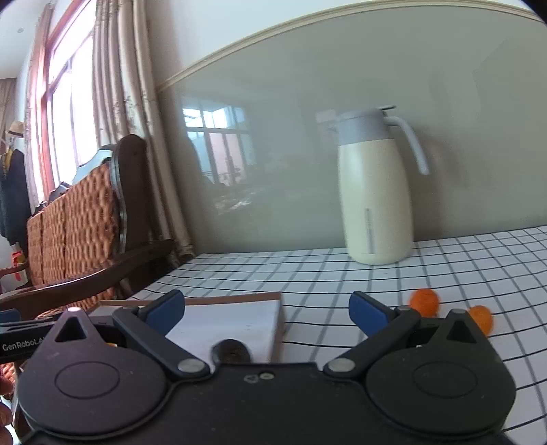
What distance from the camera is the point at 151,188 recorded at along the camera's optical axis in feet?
2.324

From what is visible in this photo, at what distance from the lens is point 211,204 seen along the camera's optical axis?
27.99 inches

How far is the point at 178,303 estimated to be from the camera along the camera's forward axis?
0.384ft

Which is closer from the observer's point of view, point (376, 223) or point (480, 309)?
point (480, 309)

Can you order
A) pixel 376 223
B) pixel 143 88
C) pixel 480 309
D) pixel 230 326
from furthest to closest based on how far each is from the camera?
pixel 143 88 > pixel 376 223 > pixel 230 326 > pixel 480 309

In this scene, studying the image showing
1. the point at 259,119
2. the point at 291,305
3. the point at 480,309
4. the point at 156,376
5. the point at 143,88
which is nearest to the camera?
the point at 156,376

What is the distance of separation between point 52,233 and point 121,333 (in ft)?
4.285

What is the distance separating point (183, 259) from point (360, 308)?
71.7 centimetres

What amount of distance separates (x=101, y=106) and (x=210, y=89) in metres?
0.457

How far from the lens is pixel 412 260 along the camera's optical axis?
40.4 cm

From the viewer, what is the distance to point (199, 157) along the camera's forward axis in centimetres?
68.5

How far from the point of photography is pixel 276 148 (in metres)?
0.586

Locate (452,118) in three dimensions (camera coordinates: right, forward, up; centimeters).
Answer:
(38.8, 39.6, 24.2)

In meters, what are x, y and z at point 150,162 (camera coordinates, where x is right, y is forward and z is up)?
(-0.360, 0.695, 0.214)

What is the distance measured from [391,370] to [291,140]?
572 mm

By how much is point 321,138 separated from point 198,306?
0.428 meters

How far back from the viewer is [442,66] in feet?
1.197

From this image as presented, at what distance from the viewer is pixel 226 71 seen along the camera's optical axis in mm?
579

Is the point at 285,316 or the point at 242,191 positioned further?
the point at 242,191

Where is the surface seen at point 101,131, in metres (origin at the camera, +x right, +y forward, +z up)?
(-0.608, 0.725, 0.368)

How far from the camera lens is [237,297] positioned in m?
0.324

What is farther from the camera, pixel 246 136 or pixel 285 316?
pixel 246 136

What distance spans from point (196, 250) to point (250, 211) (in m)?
0.241
